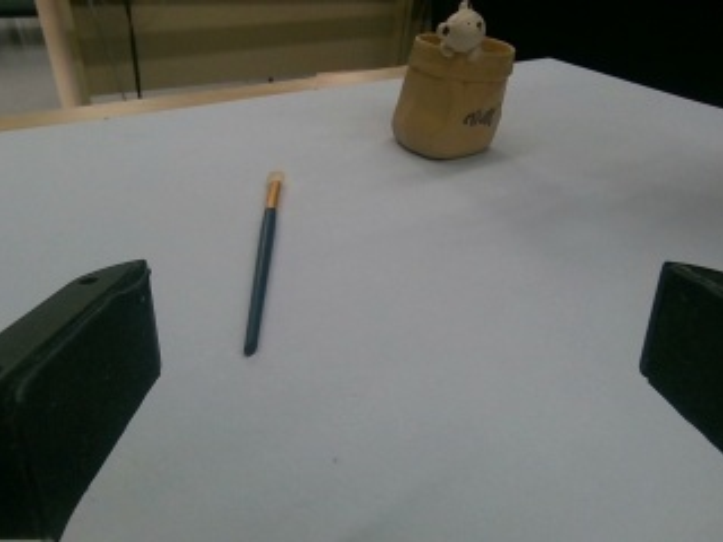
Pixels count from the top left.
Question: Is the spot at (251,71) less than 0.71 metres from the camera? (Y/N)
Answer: N

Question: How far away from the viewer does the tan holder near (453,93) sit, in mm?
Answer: 345 millimetres

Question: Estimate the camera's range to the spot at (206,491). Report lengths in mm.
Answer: 153 millimetres

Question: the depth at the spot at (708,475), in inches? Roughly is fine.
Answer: 7 inches

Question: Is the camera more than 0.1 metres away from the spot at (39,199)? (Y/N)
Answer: Y

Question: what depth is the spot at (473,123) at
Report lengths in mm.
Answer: 361 millimetres

